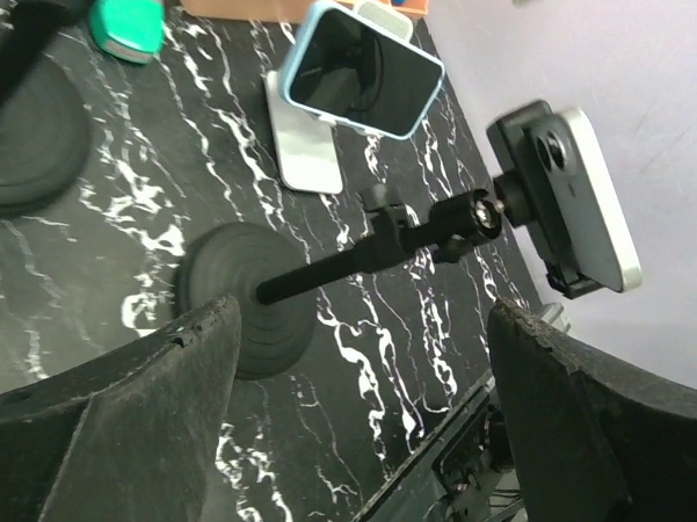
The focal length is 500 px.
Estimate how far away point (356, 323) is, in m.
0.44
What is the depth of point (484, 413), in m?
0.52
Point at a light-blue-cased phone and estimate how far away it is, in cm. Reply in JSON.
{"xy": [322, 6], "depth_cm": 32.9}
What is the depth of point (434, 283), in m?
0.54
